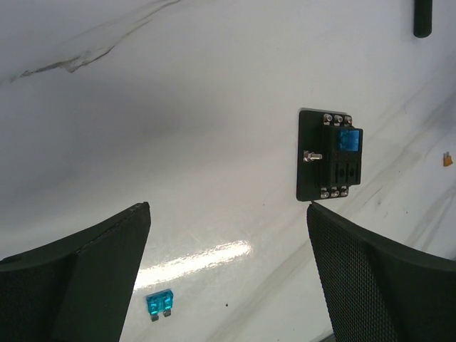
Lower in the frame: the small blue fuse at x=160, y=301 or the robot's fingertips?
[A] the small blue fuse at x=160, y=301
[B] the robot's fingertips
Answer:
[A]
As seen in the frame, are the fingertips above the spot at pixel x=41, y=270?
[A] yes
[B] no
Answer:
[A]
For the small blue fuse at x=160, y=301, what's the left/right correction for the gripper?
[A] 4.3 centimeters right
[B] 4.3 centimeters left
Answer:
[B]
